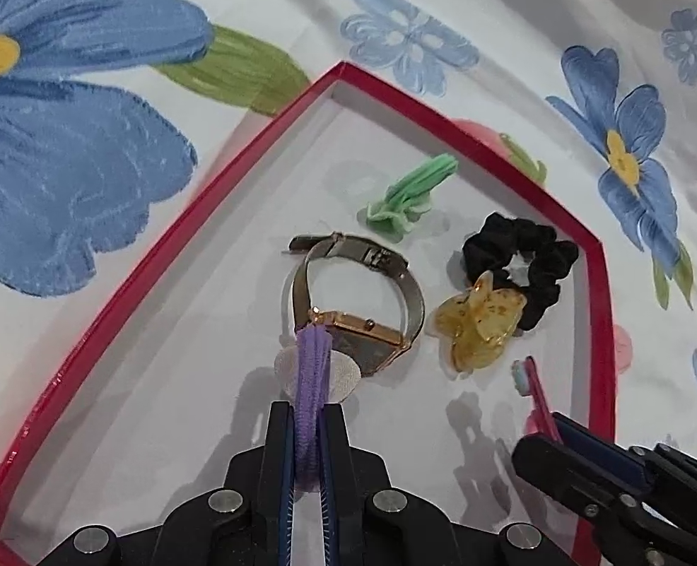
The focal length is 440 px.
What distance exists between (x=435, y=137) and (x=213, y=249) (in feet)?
0.550

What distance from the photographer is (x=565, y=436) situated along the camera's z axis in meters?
0.156

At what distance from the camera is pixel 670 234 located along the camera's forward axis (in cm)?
42.3

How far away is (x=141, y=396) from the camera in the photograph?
0.397 ft

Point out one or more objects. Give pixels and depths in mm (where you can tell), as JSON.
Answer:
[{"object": "watch", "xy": [360, 301], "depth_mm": 185}, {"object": "tray", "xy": [155, 280], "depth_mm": 134}, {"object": "clip", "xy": [533, 396]}]

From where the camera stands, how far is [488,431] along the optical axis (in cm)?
18.2

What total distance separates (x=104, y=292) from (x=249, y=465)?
0.082 metres

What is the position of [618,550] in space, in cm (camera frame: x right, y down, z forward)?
(8.7, 8.0, 9.8)

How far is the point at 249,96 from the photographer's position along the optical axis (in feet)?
0.682

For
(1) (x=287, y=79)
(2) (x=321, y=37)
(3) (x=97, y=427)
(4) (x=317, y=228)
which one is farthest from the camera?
(2) (x=321, y=37)

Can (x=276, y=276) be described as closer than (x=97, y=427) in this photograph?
No

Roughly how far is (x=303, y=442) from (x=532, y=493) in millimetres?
131

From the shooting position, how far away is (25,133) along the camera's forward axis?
0.133m

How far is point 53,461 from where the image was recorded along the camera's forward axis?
97 millimetres

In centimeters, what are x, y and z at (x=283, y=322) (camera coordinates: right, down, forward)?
(-2.4, 1.5, 16.1)

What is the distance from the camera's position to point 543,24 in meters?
0.365
